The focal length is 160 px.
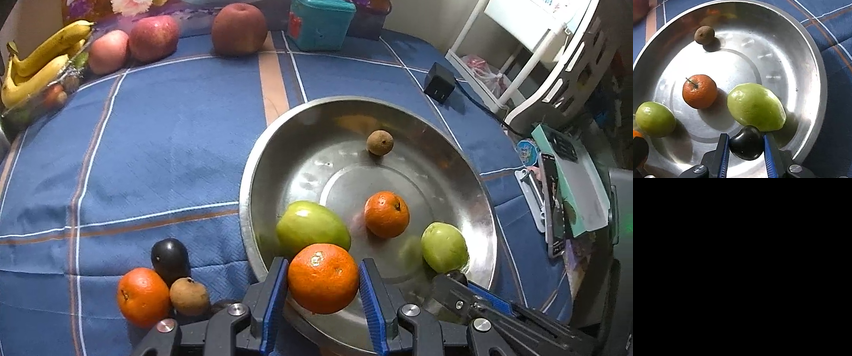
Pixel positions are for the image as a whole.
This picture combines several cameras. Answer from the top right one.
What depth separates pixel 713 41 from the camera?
0.209 m

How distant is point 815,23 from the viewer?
0.185 meters

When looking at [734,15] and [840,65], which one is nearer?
[840,65]

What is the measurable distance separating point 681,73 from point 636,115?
79 mm

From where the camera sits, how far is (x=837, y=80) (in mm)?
152

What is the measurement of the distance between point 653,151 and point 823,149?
0.604ft

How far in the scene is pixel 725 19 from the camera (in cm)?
20.2

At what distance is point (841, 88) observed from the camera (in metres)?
0.148

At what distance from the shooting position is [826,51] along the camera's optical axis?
16.7 cm

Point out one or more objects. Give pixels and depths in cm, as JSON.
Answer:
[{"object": "glossy dark plum", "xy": [746, 146], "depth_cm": 11.0}, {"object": "large green mango-shaped fruit", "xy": [756, 106], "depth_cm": 12.8}]

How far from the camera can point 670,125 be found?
0.512 ft

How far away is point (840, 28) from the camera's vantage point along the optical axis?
0.175 m

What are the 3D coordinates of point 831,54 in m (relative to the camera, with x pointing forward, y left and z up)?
(0.164, -0.102, 0.041)

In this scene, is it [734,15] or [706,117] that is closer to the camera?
[706,117]

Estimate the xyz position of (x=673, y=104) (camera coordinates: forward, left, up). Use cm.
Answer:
(18.8, 8.5, -1.9)

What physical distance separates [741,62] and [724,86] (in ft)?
0.116

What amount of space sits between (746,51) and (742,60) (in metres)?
0.013

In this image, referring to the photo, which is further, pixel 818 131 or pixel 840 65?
pixel 840 65
